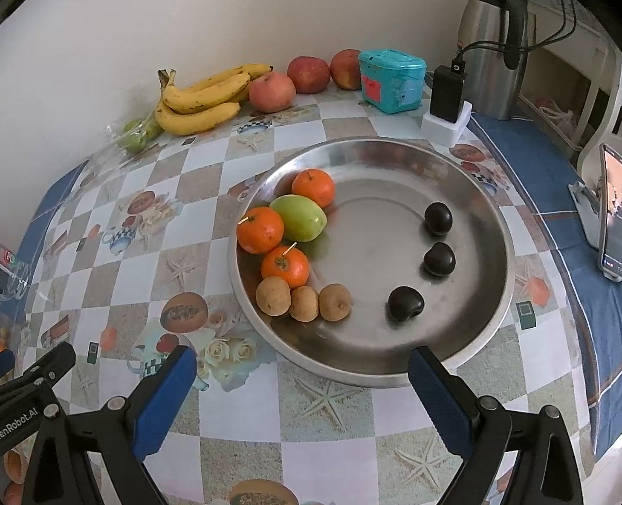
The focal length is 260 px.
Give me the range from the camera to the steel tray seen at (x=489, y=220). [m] I'd estimate 0.193m.
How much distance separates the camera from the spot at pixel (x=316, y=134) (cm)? The spot at pixel (x=316, y=134) sits about 32.2cm away.
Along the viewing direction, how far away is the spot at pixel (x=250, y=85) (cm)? It's about 35.1cm away.
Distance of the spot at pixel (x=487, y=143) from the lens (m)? 0.288m or so.
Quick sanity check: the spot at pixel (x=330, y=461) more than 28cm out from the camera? no
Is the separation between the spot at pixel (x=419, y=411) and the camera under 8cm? no
